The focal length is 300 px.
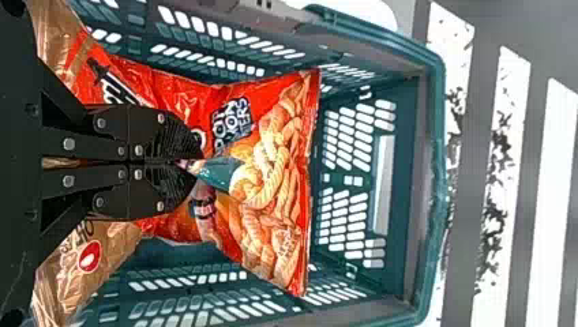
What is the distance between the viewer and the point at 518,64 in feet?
6.781

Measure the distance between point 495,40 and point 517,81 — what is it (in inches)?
14.61

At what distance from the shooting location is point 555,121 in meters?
2.363

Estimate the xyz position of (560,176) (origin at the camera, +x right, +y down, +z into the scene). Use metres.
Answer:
(2.267, 0.120, 2.444)

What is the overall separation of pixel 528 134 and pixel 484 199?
719 mm

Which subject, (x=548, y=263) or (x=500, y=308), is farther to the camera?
(x=548, y=263)

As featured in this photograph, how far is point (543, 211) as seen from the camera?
2306 millimetres

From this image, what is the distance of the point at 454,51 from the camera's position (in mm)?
1708

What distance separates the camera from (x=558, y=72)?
2.369 m

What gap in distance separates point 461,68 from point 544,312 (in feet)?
6.967

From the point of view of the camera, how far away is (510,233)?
206.9 cm

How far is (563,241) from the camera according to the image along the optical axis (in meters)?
2.495

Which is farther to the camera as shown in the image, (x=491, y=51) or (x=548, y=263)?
(x=548, y=263)

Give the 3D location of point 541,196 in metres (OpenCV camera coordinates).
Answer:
(1.970, 0.272, 2.283)

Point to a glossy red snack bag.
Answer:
(266,146)

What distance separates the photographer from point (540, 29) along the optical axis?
2.209 meters

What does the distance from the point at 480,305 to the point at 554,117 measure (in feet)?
5.342

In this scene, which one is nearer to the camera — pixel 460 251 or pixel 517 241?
pixel 460 251
